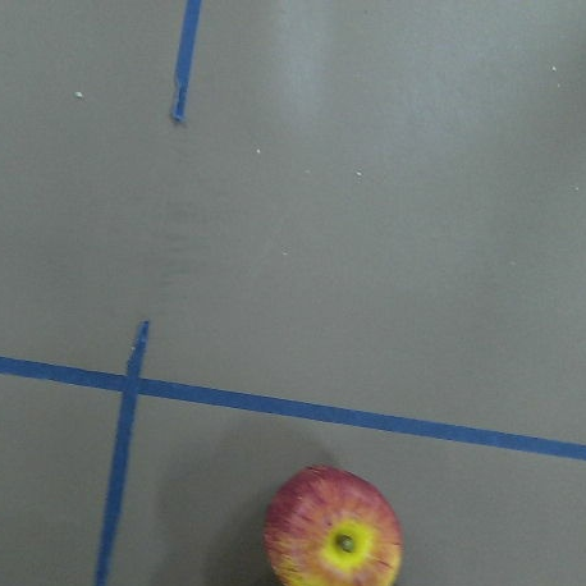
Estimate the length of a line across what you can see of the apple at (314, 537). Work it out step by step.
Real size ≈ 7.1 cm
Edge pixels: (266, 547), (397, 520)
Size in the image = √((397 − 266)² + (547 − 520)²) = 134 px
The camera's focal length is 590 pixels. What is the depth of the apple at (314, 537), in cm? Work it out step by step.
Depth = focal length × real size ÷ size in the image = 590 × 7.1 ÷ 134 = 31.3 cm
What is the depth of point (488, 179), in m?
0.415
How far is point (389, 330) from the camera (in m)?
0.390
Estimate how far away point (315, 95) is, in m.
0.408
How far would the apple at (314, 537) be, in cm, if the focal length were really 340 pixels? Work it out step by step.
Depth = focal length × real size ÷ size in the image = 340 × 7.1 ÷ 134 = 18.0 cm
